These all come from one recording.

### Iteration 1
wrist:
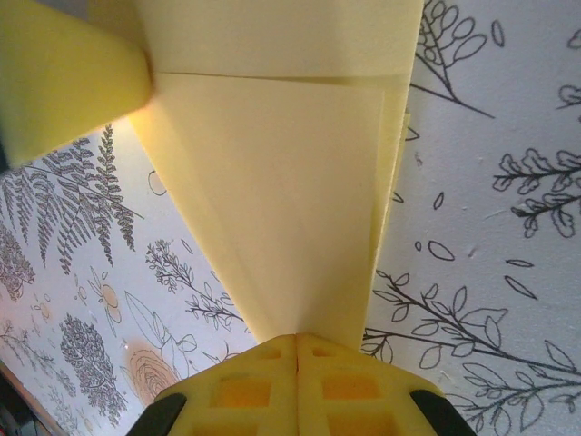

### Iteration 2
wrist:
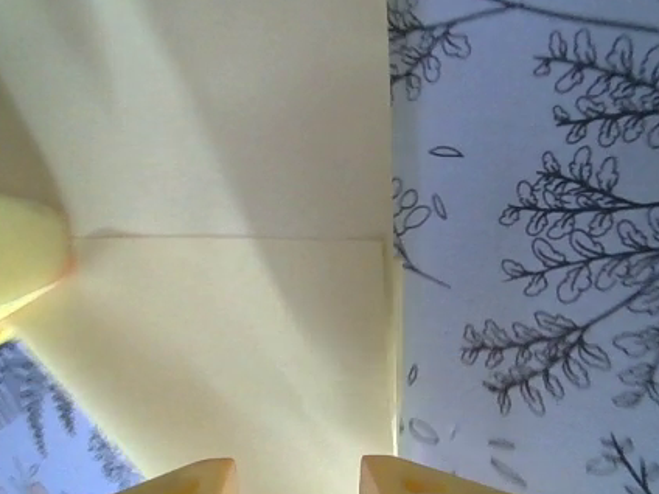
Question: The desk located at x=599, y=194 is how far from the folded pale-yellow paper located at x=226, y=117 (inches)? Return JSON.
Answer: {"result_in": 2.5}

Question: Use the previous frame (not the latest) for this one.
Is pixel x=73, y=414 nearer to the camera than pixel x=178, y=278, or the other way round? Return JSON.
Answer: {"result": "pixel x=178, y=278"}

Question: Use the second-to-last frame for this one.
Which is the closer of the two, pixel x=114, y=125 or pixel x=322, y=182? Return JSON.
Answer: {"result": "pixel x=322, y=182"}

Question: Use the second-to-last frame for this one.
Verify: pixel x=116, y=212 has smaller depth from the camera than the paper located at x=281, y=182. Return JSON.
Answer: {"result": false}

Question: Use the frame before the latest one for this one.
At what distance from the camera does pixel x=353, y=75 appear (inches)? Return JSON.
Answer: {"result_in": 2.6}

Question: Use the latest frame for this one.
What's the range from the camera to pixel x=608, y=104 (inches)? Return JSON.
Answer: {"result_in": 3.1}

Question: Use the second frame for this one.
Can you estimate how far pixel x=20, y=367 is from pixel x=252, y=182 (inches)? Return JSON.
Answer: {"result_in": 4.2}

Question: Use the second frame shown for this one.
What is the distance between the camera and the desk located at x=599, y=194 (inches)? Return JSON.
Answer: {"result_in": 3.1}

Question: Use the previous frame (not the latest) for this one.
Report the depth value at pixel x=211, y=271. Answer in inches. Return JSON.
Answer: {"result_in": 4.2}

